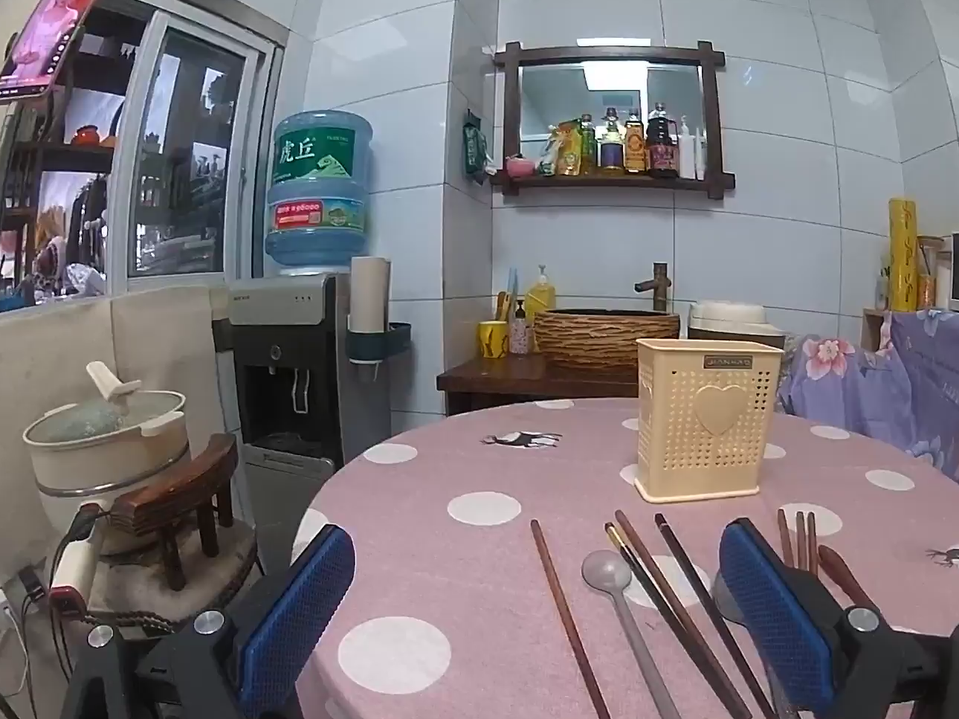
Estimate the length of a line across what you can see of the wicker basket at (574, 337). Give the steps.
True size ~ 13.7 cm
Edge pixels: (606, 369), (607, 310)
Size in the image = sqrt((607 - 606)**2 + (369 - 310)**2) = 59 px
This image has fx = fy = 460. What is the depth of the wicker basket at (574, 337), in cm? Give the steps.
Distance from the camera = focal length * true size / size in the image = 460 * 13.7 / 59 = 106.8 cm
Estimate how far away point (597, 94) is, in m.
1.281
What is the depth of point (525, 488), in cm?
47.6
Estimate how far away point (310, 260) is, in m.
0.944
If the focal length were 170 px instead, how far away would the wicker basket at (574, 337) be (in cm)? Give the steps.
Distance from the camera = focal length * true size / size in the image = 170 * 13.7 / 59 = 39.5 cm
